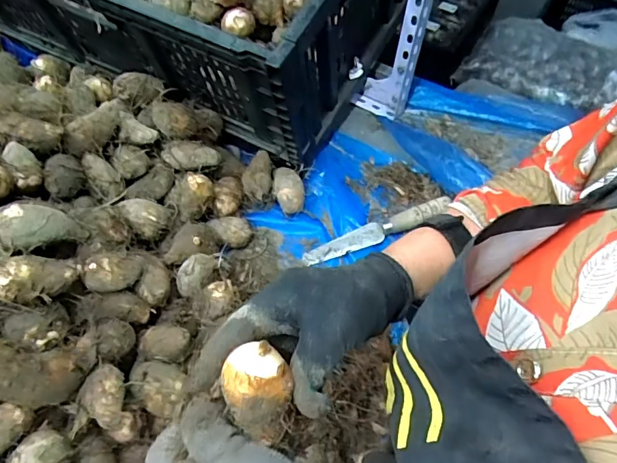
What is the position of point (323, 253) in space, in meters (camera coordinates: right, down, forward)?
(0.019, 0.027, 0.562)

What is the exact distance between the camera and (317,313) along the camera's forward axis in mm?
277

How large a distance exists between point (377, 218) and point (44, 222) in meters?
0.382

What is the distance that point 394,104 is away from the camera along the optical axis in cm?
69.1

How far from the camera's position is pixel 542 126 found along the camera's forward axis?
0.654 metres

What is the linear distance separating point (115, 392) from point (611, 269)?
0.361m

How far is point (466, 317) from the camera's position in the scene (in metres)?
0.204

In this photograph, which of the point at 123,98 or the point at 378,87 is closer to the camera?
the point at 123,98

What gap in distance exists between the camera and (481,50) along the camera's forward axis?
1746 mm

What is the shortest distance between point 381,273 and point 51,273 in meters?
0.287

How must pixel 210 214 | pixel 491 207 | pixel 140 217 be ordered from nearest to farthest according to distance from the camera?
1. pixel 491 207
2. pixel 140 217
3. pixel 210 214

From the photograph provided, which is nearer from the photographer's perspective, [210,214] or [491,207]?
[491,207]

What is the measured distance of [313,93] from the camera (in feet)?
1.809

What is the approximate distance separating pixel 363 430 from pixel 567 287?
285mm

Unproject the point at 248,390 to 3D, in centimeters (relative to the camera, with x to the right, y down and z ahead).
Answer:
(-3.3, 8.7, 24.4)

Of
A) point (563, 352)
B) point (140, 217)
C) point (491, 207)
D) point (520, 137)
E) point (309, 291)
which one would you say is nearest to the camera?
point (563, 352)

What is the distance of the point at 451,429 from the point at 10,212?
1.310 feet

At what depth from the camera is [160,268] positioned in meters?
0.475

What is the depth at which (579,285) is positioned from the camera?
0.712ft

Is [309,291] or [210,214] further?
[210,214]

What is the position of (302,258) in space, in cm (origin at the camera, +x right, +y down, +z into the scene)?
(-0.8, 3.4, 56.0)

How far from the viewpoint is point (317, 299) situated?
0.284 metres

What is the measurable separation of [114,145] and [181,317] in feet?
0.778
